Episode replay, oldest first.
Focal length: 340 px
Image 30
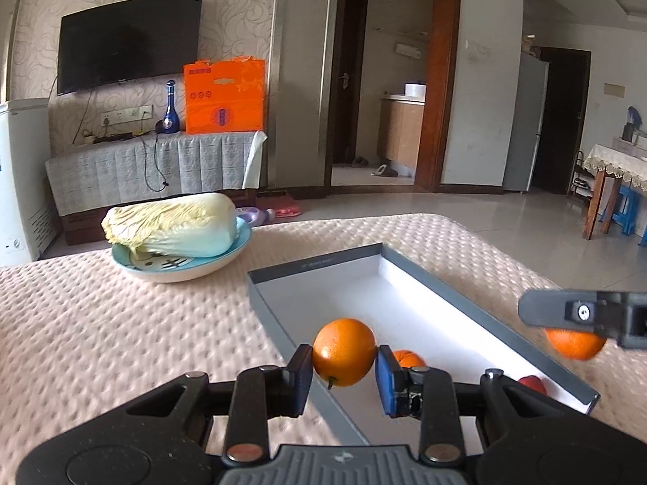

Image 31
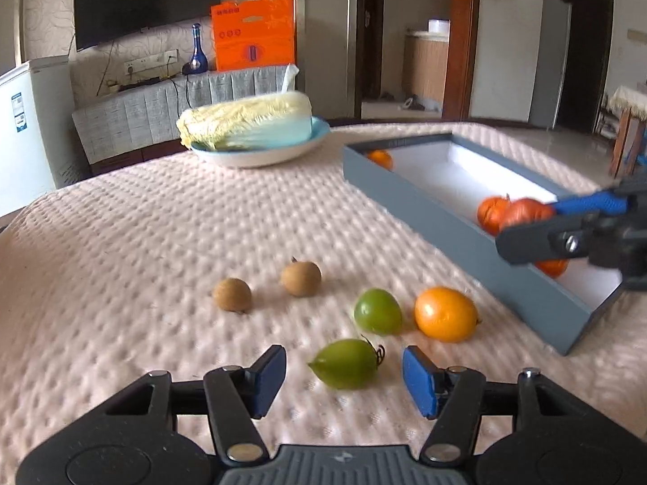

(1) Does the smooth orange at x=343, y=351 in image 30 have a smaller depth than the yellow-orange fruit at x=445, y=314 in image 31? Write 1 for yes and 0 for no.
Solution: 1
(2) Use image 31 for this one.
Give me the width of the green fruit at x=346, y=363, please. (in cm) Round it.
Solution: Roughly 3 cm.
